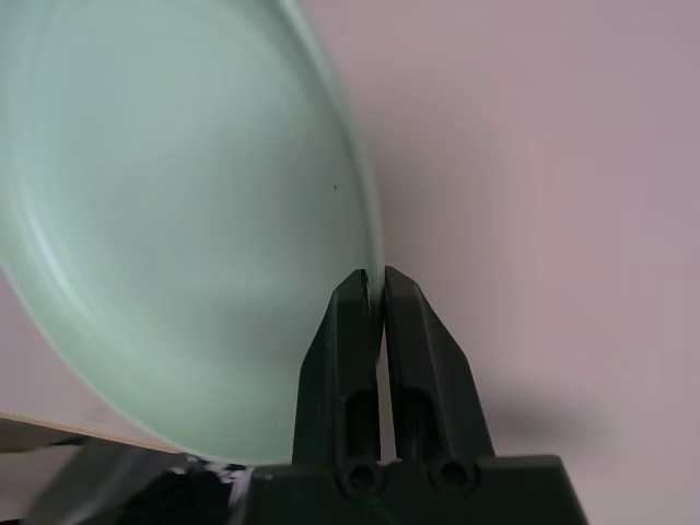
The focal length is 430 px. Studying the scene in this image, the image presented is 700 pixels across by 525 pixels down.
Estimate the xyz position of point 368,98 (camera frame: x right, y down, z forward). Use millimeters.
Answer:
(9, -65, 171)

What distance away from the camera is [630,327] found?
127 mm

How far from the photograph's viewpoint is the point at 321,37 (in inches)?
7.08

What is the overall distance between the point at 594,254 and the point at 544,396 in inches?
1.86

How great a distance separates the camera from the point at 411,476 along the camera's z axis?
61 mm

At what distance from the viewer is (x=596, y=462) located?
0.421 feet

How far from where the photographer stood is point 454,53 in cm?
15.7

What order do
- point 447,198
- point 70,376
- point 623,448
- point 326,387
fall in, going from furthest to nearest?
point 70,376
point 447,198
point 623,448
point 326,387

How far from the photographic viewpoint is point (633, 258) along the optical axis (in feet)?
0.421

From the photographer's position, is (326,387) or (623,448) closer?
(326,387)

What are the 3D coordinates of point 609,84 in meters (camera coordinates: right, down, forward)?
(0.083, -0.056, 0.135)

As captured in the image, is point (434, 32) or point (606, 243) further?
point (434, 32)

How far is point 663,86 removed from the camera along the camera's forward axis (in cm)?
12.8

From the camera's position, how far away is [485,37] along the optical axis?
153mm

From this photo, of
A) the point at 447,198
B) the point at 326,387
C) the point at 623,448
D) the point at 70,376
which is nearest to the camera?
the point at 326,387

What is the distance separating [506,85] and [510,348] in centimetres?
9.0

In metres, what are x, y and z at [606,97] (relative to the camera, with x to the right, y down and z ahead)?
(0.082, -0.052, 0.135)

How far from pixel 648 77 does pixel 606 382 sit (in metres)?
0.094

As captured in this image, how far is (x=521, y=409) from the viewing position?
0.455 ft

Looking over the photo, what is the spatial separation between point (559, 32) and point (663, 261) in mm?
81

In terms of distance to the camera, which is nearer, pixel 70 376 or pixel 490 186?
pixel 490 186

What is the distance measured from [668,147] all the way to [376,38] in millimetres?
109

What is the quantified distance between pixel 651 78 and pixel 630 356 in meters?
0.084
